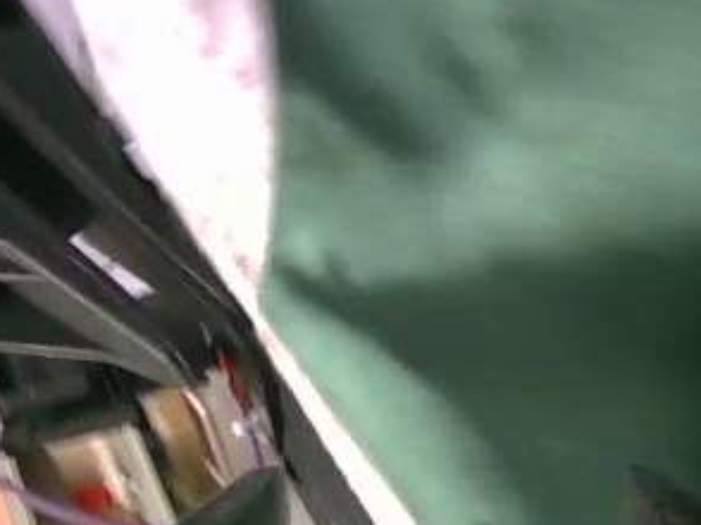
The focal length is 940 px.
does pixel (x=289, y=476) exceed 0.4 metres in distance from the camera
Yes.
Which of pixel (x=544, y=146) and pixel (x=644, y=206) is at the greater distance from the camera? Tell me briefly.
Pixel (x=544, y=146) is farther.
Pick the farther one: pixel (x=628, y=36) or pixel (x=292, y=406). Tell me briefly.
Looks like pixel (x=292, y=406).
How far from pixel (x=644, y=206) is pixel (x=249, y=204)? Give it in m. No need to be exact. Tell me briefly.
I'd say 0.29 metres.
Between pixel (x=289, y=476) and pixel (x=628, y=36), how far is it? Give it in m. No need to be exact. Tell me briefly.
That's roughly 0.48 metres.
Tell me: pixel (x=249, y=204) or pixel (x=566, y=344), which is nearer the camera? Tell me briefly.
That's pixel (x=566, y=344).
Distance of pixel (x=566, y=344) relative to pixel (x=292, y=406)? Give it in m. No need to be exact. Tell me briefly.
It's about 0.36 metres.
